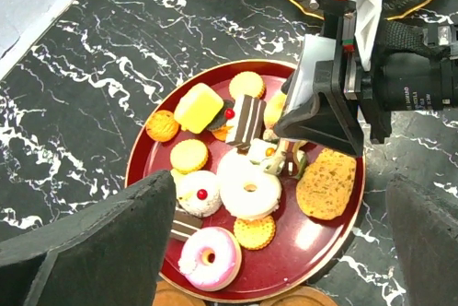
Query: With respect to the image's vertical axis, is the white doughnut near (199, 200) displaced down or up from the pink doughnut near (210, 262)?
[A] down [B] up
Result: B
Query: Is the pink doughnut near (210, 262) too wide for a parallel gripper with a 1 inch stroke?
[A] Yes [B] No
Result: A
